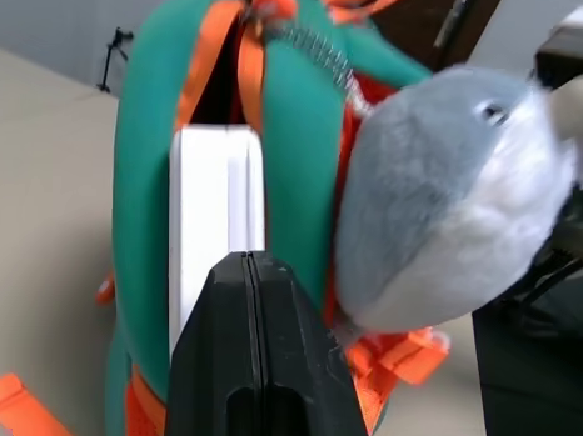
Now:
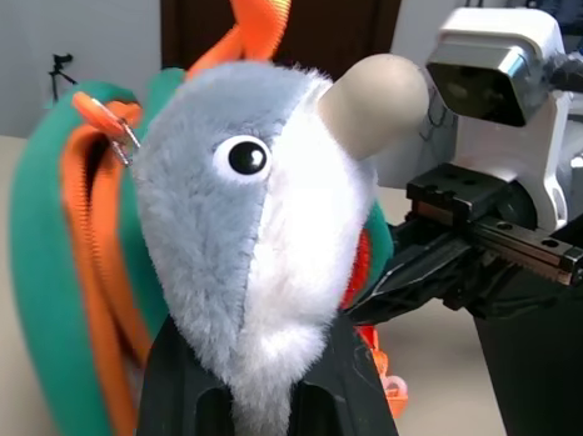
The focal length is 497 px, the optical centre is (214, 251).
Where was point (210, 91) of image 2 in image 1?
moved
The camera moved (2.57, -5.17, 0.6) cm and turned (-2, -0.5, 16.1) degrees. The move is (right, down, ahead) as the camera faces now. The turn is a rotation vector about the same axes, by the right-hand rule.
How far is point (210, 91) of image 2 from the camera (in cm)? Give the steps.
Match in image 1: it moved, so can't triangulate
Estimated depth ≈ 9.0 cm
